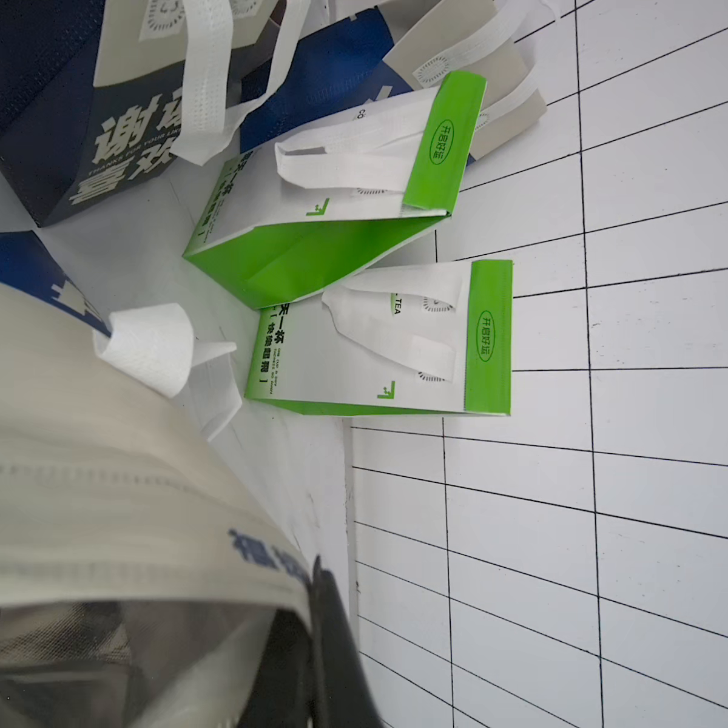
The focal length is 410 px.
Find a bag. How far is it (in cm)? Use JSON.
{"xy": [326, 198], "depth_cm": 29.5}
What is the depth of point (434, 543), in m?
0.53
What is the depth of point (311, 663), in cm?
6.7
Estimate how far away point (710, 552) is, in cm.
35.0
